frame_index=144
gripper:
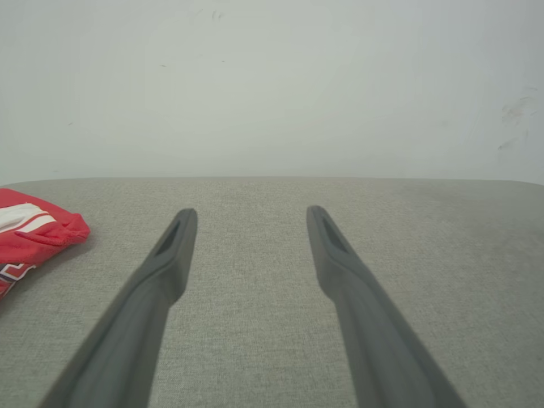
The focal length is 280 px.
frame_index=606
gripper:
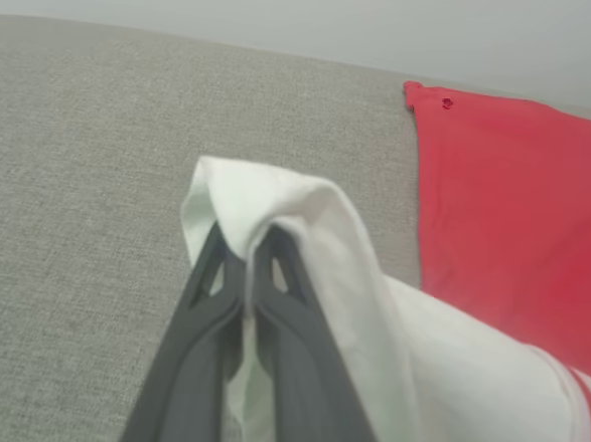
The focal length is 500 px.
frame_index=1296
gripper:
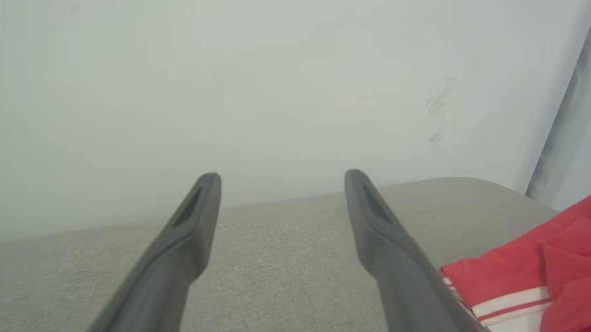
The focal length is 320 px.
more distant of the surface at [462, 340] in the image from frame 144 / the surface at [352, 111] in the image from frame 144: the surface at [352, 111] in the image from frame 144
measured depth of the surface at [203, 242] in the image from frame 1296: 8 cm
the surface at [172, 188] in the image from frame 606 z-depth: 25 cm
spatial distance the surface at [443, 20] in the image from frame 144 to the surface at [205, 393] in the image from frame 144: 75 cm
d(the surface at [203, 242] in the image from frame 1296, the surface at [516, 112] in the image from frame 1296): 107 cm
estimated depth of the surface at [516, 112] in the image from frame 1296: 89 cm
